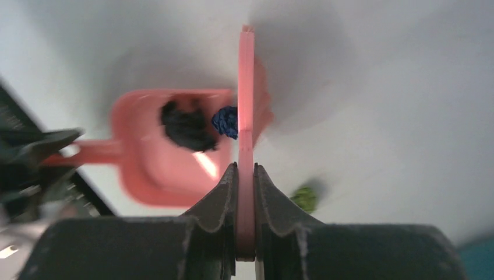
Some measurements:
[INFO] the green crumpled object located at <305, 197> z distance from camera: 0.279 m
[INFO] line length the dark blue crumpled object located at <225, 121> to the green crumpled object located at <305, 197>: 0.122 m
